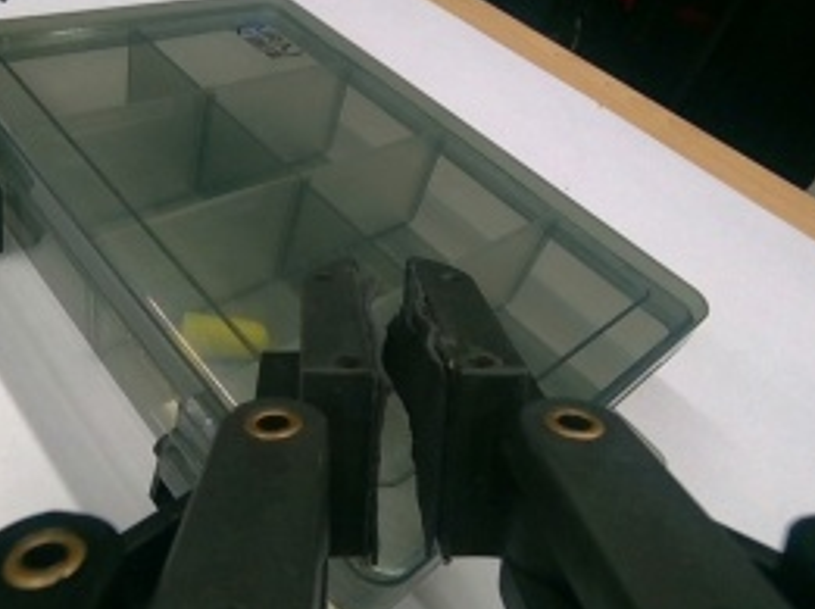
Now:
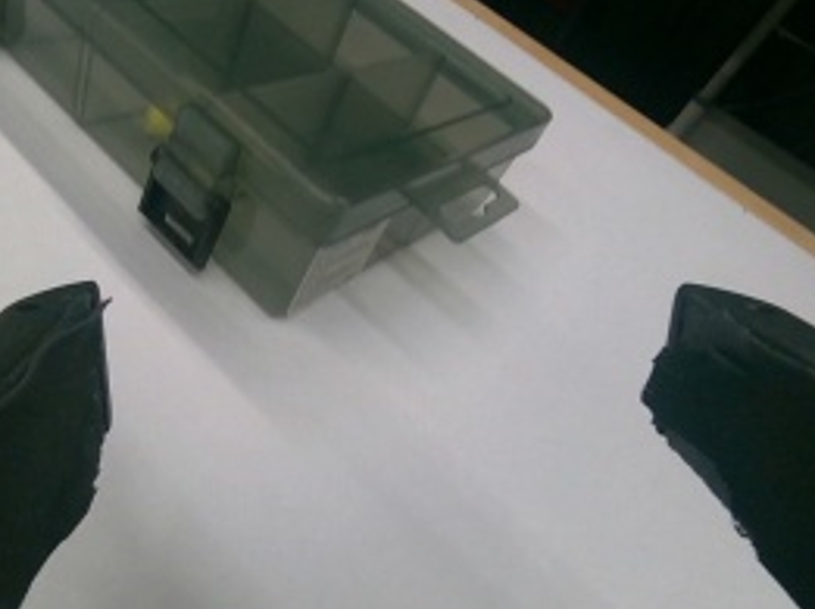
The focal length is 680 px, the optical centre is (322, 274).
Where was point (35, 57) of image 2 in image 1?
[51, 270]
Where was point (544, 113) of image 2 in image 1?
[701, 304]
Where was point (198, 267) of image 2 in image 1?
hidden
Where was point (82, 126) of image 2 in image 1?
[99, 359]
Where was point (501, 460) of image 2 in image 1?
out of view
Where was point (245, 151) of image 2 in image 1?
hidden
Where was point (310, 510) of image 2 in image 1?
out of view
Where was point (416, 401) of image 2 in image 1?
out of view
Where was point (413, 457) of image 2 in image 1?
out of view
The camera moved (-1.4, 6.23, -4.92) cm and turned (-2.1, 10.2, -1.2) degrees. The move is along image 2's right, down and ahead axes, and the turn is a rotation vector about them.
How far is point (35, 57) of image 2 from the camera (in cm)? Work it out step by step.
In image 1: (51, 270)
Lens distortion: small
With the camera's turn undone = (51, 270) rotated by (2.1, -10.2, 1.2) degrees = (-102, 236)
Shift in y = 236 − 57 = 179 px
Pixels from centre = 236 − 274 = -38 px
Depth = (focal length × move down − pixels from centre × move ahead) ÷ shift = (680 × 6.23 − (-38) × (-4.92)) ÷ 179 = (4236.4 − 186.96) ÷ 179 = 4049.44 ÷ 179 = 22.6 cm
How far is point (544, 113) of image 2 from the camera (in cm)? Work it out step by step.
In image 1: (701, 304)
Lens distortion: small
With the camera's turn undone = (701, 304) rotated by (2.1, -10.2, 1.2) degrees = (555, 284)
Shift in y = 284 − 113 = 171 px
Pixels from centre = 284 − 274 = 10 px
Depth = (focal length × move down − pixels from centre × move ahead) ÷ shift = (680 × 6.23 − 10 × (-4.92)) ÷ 171 = (4236.4 − (-49.2)) ÷ 171 = 4285.6 ÷ 171 = 25.1 cm
